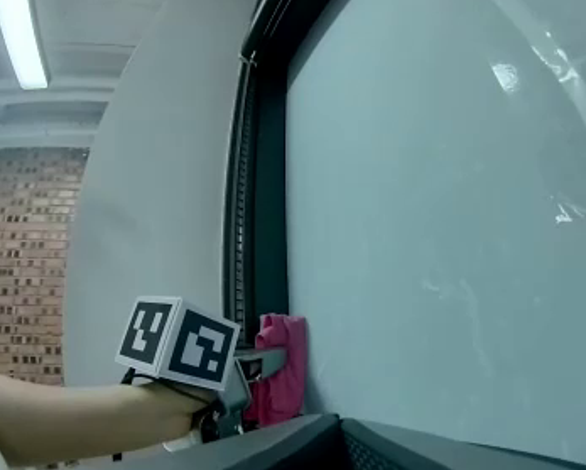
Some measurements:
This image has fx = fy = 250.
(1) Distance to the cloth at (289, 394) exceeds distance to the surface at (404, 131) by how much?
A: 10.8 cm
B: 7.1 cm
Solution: B
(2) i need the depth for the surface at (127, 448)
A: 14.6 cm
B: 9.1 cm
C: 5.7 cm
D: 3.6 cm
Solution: A
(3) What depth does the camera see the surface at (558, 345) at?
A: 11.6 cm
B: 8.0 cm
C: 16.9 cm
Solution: B
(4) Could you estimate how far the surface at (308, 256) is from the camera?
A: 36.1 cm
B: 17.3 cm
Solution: A
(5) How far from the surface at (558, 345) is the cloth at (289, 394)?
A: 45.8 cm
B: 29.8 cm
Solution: B
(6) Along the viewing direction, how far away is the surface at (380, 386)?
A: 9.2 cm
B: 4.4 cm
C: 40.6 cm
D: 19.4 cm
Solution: D
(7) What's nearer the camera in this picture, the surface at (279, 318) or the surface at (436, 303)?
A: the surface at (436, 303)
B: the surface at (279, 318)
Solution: A
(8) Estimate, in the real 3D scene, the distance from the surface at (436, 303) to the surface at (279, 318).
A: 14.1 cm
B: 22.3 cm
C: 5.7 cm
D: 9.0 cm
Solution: B
